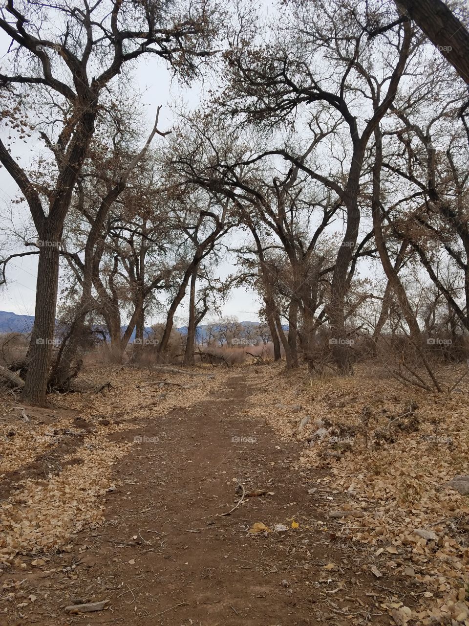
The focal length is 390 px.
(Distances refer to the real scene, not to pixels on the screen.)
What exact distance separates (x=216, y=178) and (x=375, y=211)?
698 cm

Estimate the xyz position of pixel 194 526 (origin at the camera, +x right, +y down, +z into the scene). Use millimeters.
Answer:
(-417, 2231, 4098)

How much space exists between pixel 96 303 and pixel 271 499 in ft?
24.7

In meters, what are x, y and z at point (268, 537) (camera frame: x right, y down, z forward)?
(0.33, 2.16, 3.77)

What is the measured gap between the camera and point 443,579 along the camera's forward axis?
279cm

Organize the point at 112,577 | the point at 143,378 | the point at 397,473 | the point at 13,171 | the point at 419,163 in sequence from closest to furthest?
the point at 112,577
the point at 397,473
the point at 13,171
the point at 419,163
the point at 143,378

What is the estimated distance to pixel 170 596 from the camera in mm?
2941

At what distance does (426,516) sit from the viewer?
3658 mm

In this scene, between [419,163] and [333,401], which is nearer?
[333,401]

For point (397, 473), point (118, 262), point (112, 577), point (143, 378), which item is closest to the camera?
point (112, 577)

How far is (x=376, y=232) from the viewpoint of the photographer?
12516 mm

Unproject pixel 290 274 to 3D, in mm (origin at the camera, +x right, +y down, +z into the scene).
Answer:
(2237, -1540, 15531)

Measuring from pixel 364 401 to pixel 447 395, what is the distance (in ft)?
5.17

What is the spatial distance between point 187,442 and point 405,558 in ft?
16.6

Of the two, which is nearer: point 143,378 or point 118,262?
point 143,378

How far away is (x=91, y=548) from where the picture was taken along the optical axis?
3.70m

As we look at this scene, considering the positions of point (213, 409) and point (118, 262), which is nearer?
point (213, 409)

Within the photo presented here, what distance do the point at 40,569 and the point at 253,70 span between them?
39.7ft

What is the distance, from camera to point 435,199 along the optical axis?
1420 cm

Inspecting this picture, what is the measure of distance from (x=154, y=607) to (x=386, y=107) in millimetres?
12816

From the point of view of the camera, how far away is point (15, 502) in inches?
178

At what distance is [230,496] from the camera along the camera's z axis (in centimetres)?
485

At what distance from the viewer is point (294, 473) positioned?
18.1ft
